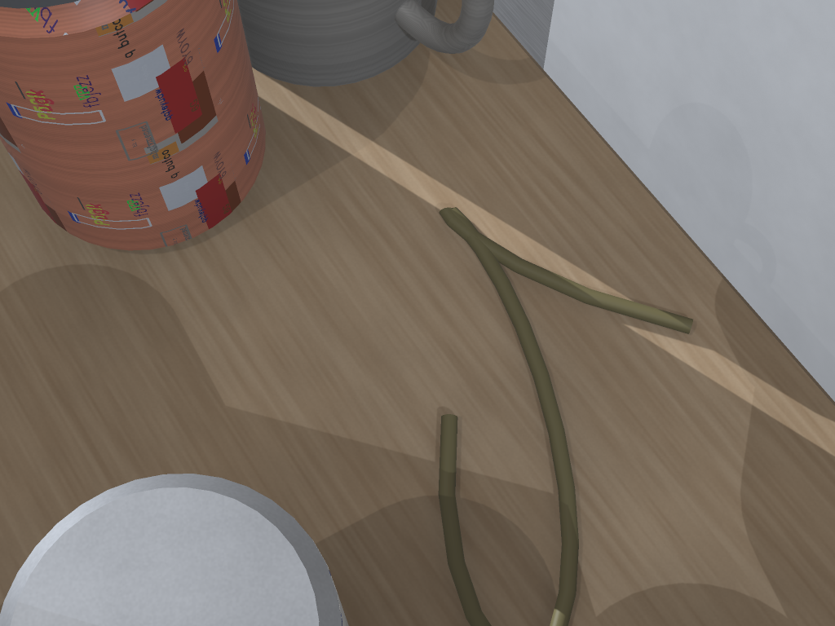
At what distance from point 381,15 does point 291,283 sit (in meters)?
0.095

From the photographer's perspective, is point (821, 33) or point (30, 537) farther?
point (821, 33)

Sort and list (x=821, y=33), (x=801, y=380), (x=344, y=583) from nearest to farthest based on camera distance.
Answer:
(x=344, y=583) → (x=801, y=380) → (x=821, y=33)

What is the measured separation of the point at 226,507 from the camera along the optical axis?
22.3 cm

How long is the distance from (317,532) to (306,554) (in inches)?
4.94

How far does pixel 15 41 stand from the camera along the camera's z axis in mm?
279

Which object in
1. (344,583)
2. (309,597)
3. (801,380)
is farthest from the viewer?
(801,380)

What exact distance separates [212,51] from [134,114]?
2.8 cm

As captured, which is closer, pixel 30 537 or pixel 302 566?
pixel 302 566

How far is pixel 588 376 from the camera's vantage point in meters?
0.365

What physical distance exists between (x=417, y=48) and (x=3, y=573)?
227 mm

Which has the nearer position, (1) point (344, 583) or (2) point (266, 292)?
(1) point (344, 583)

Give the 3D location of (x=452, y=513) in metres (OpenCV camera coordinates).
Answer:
(0.011, 0.060, 0.342)

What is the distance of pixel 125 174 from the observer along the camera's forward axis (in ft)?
1.104

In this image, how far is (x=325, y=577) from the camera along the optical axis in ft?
0.724

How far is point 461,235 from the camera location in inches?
15.08

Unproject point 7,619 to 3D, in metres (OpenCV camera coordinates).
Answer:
(-0.077, 0.058, 0.216)

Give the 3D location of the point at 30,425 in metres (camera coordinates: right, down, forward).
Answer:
(-0.121, 0.035, 0.359)

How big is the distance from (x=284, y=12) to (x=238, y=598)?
0.726ft

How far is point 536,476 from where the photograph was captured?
13.85 inches

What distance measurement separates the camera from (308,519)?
0.346 meters

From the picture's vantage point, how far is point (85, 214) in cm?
35.9

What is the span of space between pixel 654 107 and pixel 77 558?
826 millimetres
